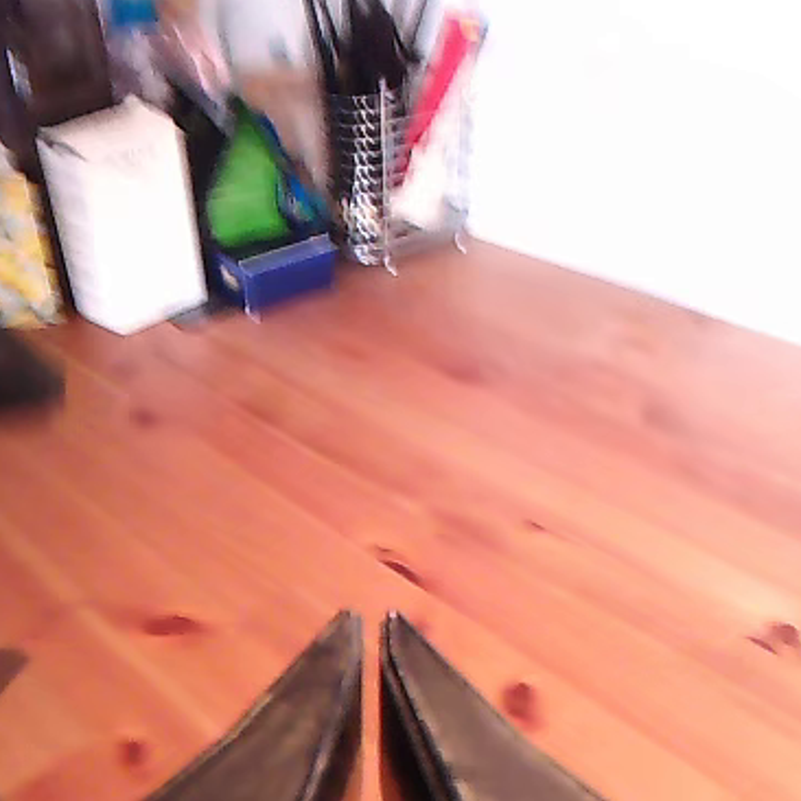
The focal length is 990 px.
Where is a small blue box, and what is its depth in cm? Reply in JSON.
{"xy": [259, 281], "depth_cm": 86.6}
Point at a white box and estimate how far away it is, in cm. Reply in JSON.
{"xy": [112, 165], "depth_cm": 80.3}
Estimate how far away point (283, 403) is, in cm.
74.0
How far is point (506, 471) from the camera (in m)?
0.66
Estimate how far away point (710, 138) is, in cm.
78.8
